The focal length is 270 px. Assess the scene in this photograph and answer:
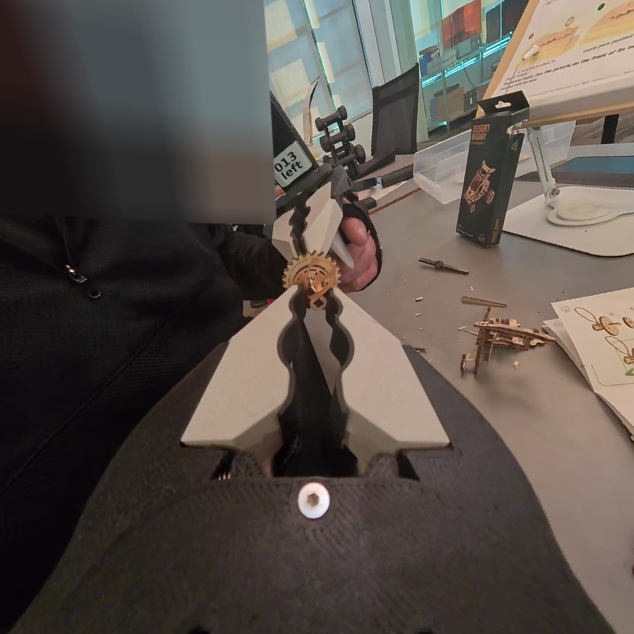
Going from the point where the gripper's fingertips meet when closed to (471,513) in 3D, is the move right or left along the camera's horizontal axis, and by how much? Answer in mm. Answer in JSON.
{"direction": "right", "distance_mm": 27}

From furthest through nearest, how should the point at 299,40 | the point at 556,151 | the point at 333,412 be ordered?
the point at 299,40 > the point at 556,151 > the point at 333,412

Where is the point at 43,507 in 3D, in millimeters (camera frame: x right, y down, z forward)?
(-163, 114, 159)

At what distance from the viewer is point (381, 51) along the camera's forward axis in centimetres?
425.8

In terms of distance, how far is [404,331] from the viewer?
1.236 ft

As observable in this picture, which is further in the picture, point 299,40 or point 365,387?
point 299,40

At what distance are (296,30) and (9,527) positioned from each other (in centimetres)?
590.1

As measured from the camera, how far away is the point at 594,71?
1.042 feet

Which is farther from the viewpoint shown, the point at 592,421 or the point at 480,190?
the point at 480,190

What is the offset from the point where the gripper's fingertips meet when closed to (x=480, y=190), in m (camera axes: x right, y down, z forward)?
(0.265, -0.191, 0.280)

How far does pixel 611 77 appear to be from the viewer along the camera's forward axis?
11.81 inches

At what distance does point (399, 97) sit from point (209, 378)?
1.970m

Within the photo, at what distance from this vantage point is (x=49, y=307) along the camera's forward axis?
0.175 meters

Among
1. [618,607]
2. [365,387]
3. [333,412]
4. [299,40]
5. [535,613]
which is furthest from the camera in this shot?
[299,40]

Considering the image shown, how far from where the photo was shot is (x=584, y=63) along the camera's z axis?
1.078ft

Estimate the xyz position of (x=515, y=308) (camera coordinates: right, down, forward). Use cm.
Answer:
(24.9, -1.1, 33.3)

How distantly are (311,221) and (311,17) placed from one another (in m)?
5.824

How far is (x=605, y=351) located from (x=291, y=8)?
5865 millimetres

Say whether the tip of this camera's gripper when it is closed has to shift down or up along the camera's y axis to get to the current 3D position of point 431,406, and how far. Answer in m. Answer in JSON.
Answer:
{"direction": "down", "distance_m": 0.039}

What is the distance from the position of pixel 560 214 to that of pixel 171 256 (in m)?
0.565

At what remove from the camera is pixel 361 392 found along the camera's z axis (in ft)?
0.249

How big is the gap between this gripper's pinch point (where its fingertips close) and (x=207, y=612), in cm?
12.9

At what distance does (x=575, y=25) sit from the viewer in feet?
1.137

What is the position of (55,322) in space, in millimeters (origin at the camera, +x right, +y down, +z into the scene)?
(-172, 4, 175)

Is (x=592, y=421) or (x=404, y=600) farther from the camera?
(x=592, y=421)

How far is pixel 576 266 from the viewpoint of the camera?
0.347 m

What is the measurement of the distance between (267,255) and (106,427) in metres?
0.255
